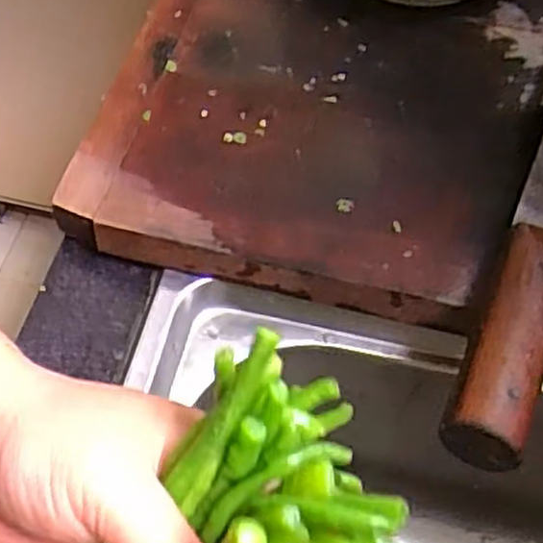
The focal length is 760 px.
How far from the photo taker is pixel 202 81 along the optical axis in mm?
485

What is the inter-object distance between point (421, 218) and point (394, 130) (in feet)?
0.227

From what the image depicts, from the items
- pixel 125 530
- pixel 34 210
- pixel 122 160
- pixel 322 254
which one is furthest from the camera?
pixel 34 210

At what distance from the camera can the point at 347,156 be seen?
44.9cm

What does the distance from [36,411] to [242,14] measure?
38.3 centimetres

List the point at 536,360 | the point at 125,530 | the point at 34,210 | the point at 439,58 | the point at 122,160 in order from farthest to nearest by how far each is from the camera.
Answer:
the point at 34,210, the point at 439,58, the point at 122,160, the point at 536,360, the point at 125,530

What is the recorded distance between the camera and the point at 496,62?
504mm

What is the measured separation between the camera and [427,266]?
40.7 centimetres

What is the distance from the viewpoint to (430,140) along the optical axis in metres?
0.460

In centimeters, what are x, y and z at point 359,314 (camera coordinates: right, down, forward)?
(4.6, 2.3, 41.1)

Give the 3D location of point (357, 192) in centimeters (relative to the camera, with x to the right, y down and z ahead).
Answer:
(4.6, -4.3, 43.0)

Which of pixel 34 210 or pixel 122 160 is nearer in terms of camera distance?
pixel 122 160

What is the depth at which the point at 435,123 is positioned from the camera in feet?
1.534

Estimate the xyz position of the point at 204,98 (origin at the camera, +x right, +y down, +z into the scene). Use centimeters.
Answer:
(-4.2, -10.7, 47.3)

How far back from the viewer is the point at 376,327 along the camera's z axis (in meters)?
0.414

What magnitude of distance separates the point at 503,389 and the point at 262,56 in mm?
275

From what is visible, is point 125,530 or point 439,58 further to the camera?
point 439,58

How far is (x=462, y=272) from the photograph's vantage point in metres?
0.399

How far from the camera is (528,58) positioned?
51.0 centimetres

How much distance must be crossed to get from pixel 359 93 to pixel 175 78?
0.116 m

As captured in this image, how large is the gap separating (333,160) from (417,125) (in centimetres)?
6.0

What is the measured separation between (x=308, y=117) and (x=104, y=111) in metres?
0.124

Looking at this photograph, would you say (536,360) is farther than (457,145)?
No
